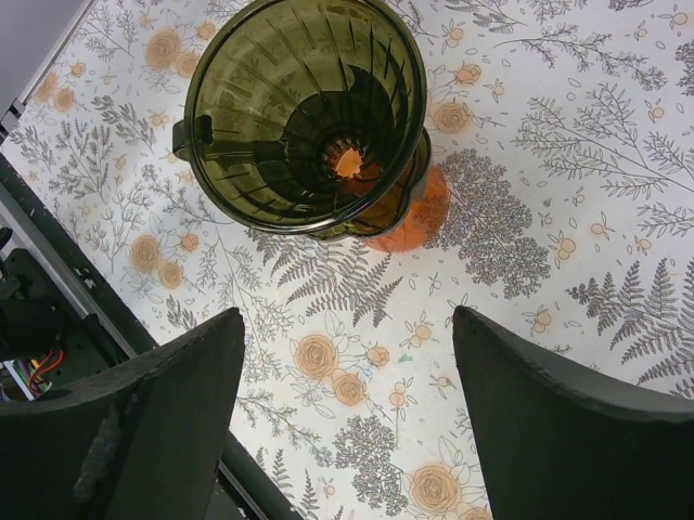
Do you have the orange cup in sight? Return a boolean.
True
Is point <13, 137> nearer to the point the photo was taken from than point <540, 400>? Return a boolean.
False
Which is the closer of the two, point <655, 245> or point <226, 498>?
Point <655, 245>.
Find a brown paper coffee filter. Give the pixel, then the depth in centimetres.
Not in this picture.
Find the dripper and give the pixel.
<292, 108>
